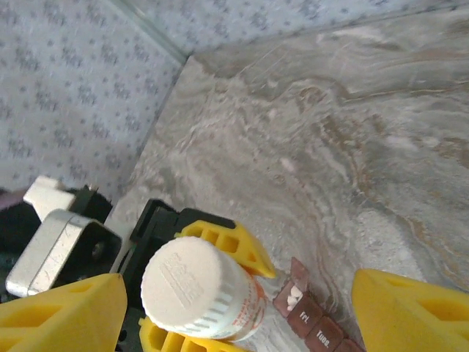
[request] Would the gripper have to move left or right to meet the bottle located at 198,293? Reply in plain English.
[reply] Measured against the claw, the bottle located at 198,293 lies left.
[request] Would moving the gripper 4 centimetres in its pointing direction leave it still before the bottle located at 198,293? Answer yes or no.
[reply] no
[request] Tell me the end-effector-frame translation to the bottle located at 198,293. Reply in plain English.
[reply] The TCP reaches the bottle located at 198,293 after a tool-frame translation of 1.7 centimetres to the left, 2.4 centimetres down and 1.8 centimetres forward.
